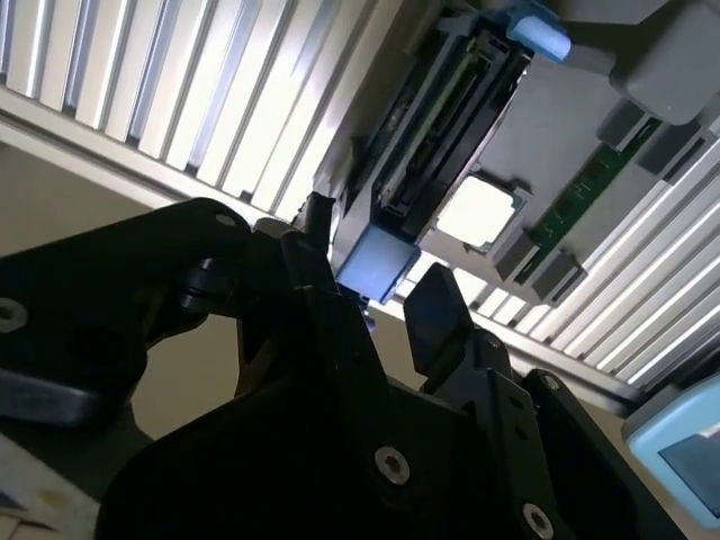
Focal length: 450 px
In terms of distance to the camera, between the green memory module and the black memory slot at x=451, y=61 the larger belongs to the green memory module.
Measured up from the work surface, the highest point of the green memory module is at 25 mm.
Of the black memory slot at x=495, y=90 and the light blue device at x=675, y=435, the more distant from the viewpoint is the light blue device.
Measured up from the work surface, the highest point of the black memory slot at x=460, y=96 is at 153 mm.
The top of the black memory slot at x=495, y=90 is 155 mm above the work surface.
